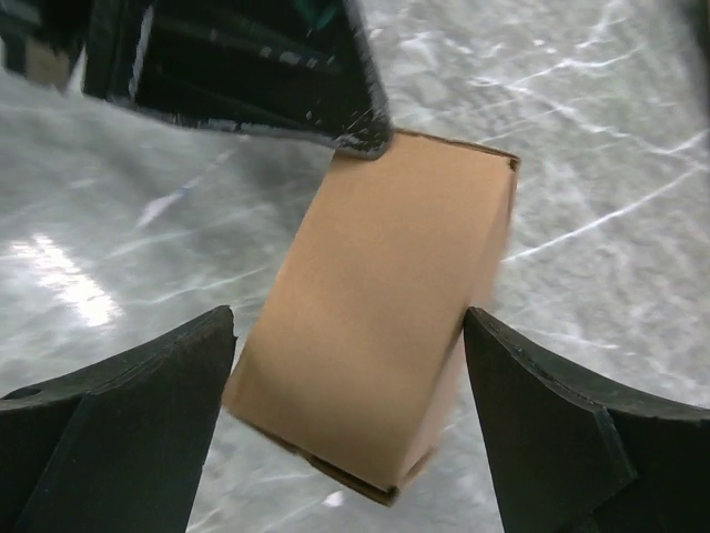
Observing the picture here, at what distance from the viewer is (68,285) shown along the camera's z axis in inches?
7.98

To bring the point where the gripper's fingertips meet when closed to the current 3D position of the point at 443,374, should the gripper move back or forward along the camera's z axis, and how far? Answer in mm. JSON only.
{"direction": "back", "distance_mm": 18}

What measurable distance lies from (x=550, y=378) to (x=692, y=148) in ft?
1.079

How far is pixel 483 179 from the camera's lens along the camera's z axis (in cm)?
14.1

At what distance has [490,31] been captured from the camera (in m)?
0.273

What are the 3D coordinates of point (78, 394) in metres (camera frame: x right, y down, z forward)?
(-0.049, 0.023, 0.075)

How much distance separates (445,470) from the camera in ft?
0.832

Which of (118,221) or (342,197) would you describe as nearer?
(342,197)

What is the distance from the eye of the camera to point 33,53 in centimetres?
7.9

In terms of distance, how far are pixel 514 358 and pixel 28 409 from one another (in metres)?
0.091

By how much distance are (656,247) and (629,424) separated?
305 millimetres

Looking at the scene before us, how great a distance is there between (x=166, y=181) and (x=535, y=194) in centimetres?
21.7

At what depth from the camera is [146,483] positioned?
0.296 feet

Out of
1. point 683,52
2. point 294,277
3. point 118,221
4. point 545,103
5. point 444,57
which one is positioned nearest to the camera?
point 294,277

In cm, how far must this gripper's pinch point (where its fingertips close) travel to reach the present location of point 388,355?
2.6

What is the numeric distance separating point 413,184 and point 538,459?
0.089m

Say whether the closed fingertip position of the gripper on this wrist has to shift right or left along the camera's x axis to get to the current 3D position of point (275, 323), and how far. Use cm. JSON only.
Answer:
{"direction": "left", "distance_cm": 2.2}

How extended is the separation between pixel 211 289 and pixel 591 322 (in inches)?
9.42

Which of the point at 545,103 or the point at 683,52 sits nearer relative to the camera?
the point at 545,103

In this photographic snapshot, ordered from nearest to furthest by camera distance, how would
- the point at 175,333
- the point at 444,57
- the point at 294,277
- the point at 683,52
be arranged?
the point at 175,333, the point at 294,277, the point at 444,57, the point at 683,52

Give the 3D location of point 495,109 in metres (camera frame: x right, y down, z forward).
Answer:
(0.082, -0.096, 0.271)

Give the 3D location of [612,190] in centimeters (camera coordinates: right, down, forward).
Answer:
(17.1, -5.0, 29.6)

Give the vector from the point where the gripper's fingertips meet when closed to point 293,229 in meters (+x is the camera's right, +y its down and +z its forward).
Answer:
(-0.032, -0.037, 0.084)

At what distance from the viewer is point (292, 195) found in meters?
0.234

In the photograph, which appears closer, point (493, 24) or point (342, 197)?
point (342, 197)

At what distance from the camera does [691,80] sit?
321 millimetres

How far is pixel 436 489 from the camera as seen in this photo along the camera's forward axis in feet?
0.826
